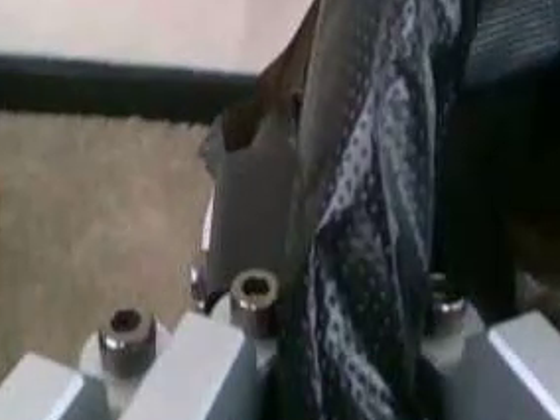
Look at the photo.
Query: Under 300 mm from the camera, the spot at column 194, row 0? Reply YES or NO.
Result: NO
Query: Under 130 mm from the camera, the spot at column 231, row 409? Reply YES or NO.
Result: YES
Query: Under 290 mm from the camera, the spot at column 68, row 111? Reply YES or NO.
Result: NO
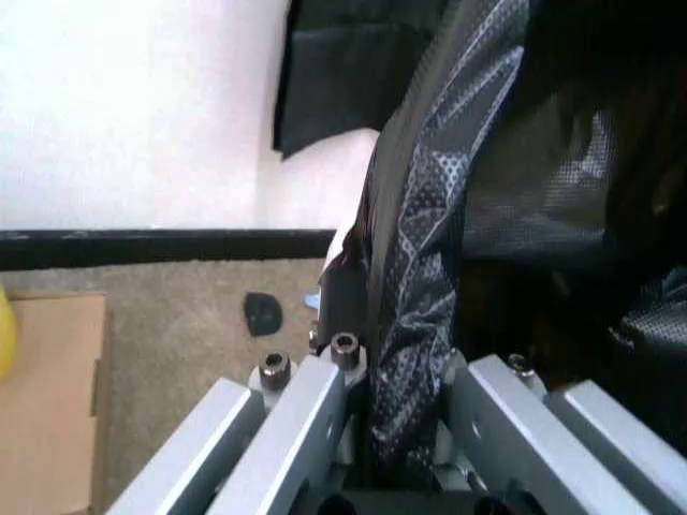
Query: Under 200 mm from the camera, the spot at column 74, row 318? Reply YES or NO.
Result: NO
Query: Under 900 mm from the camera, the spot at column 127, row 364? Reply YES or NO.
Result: YES
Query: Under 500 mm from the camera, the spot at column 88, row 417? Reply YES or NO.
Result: YES
